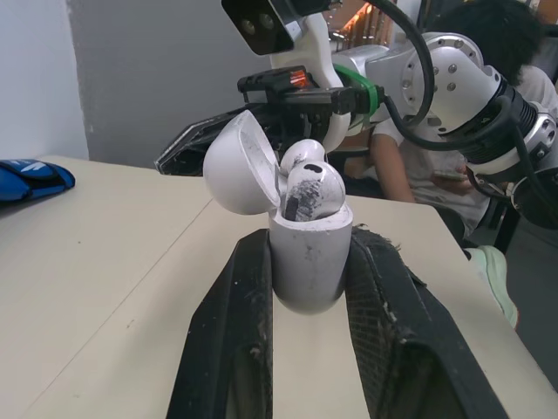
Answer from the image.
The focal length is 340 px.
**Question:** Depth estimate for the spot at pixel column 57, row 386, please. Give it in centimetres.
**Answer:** 24.3 cm.

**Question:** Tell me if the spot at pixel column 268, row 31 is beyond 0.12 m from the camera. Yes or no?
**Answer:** Yes.

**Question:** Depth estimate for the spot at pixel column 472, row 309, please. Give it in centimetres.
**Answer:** 35.8 cm.

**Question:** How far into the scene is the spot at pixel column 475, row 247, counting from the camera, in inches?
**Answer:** 36.5 in.

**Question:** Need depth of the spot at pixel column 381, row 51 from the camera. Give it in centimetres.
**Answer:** 24.5 cm.

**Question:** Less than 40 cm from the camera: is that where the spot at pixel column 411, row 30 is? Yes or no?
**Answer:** Yes.

